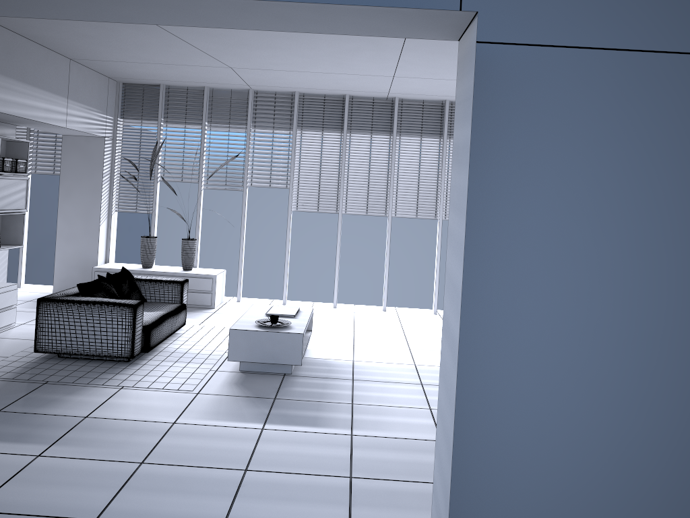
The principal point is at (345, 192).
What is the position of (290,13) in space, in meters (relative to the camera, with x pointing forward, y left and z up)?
(2.05, 0.19, 0.62)

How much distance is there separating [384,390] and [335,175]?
412cm

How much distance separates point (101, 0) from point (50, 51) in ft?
17.7

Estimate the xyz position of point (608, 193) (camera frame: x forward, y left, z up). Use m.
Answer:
(2.26, -1.00, 0.00)

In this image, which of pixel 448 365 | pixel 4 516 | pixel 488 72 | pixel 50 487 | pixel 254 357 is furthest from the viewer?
pixel 254 357

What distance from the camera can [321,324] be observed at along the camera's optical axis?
290 inches

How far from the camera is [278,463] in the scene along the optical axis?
3524 mm

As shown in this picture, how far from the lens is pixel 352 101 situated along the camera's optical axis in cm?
862

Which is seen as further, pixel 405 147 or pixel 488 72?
pixel 405 147

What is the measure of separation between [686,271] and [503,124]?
0.89 m

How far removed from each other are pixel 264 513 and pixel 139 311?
9.09 feet

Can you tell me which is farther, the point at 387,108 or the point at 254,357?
the point at 387,108

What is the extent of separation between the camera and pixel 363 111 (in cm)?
859

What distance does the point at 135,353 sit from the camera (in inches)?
206

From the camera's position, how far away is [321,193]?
8.59 metres

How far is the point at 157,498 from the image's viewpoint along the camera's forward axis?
3043mm

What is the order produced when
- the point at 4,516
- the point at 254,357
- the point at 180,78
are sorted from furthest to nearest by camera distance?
the point at 180,78 > the point at 254,357 > the point at 4,516

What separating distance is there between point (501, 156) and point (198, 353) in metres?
4.34

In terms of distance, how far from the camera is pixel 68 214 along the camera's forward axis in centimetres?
828

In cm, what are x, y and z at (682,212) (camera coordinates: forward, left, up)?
(225, -128, -8)

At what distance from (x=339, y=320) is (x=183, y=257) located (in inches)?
91.0

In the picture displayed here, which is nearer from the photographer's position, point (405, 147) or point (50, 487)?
point (50, 487)

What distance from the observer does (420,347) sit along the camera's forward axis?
6.48m
